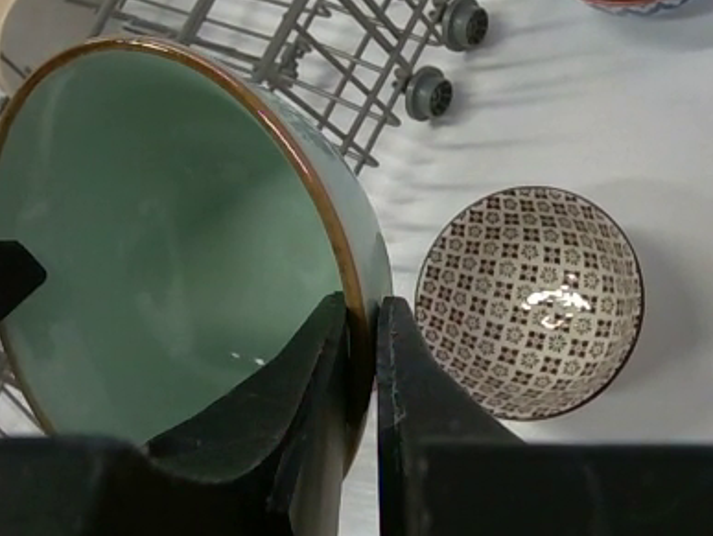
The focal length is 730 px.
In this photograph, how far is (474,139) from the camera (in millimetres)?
456

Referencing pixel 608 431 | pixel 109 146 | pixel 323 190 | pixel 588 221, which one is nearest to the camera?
pixel 323 190

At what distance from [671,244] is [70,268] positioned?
304mm

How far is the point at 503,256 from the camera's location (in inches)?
15.20

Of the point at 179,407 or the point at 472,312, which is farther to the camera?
the point at 472,312

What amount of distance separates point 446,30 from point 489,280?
17.2 cm

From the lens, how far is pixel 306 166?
13.2 cm

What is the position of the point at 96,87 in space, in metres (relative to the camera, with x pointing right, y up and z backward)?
(-0.060, 0.042, -0.168)

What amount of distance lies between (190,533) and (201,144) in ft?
0.50

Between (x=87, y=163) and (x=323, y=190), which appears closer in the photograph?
(x=323, y=190)

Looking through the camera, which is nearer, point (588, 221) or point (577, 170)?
point (588, 221)

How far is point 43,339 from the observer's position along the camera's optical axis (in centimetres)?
20.0

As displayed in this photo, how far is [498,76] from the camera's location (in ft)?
1.50

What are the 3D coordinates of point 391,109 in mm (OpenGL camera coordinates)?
(22, 100, -451)

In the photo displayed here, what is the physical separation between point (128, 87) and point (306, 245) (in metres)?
0.06

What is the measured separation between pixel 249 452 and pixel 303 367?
3.0 centimetres

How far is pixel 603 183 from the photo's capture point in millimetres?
405

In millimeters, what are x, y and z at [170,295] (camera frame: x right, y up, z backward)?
(-53, -8, -208)

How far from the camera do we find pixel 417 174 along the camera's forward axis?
1.549 feet

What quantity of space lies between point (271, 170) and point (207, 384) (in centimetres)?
6.3

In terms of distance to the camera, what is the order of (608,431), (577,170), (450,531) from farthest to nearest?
1. (577,170)
2. (608,431)
3. (450,531)

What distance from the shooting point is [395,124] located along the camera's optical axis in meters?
0.45

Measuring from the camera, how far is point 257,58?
20.85 inches
